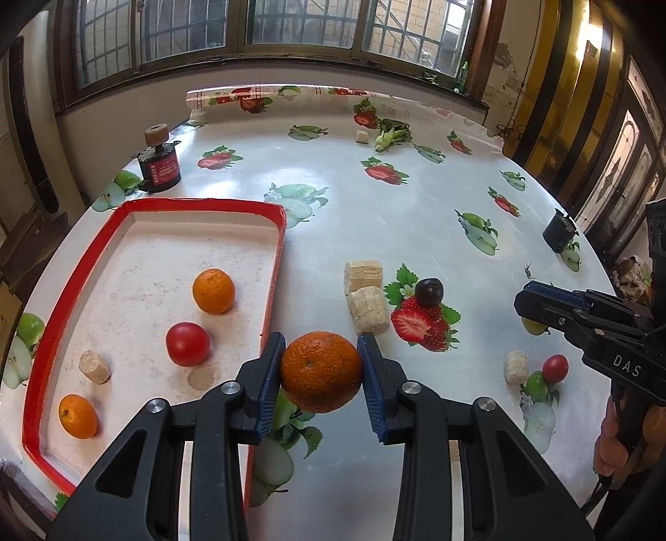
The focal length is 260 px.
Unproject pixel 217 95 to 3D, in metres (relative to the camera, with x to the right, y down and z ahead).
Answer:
(-0.206, -0.358, 0.397)

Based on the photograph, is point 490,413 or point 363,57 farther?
point 363,57

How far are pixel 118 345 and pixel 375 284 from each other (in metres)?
0.227

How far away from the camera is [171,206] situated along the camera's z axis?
0.243 m

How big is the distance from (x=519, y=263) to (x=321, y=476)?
356 mm

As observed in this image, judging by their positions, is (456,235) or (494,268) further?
(456,235)

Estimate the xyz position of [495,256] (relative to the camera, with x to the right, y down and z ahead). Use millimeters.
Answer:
(236, -23, 286)

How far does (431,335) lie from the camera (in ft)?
0.671

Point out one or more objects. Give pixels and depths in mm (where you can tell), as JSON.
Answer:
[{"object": "beige block", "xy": [95, 366]}, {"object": "dark plum", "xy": [429, 292], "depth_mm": 211}, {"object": "black cup", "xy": [559, 234]}, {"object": "dark jar", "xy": [160, 165], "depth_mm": 271}, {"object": "red-rimmed tray", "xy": [75, 286]}, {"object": "small red tomato", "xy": [555, 368]}]

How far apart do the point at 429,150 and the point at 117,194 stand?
0.600 m

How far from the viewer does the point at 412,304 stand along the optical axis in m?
0.224

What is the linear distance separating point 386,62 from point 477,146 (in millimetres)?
825

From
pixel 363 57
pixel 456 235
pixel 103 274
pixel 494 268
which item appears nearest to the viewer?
pixel 103 274

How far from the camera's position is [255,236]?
9.98 inches

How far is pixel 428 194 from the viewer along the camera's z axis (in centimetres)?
35.2

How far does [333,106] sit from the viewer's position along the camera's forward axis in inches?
19.85

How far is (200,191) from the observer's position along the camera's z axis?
30.3 cm

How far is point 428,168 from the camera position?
1.380 ft
